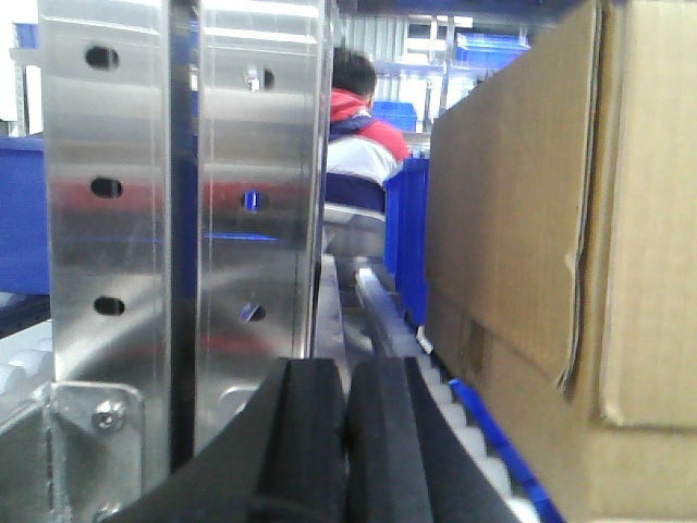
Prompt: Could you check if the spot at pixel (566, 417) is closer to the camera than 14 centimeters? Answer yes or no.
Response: no

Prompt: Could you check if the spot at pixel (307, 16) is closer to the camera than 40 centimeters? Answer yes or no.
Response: yes

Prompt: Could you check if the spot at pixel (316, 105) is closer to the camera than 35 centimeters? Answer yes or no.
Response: yes

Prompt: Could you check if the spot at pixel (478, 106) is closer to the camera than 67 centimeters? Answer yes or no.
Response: yes

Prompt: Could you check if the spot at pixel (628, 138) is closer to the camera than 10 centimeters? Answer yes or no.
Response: no

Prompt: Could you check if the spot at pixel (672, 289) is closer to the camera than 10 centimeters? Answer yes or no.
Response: no

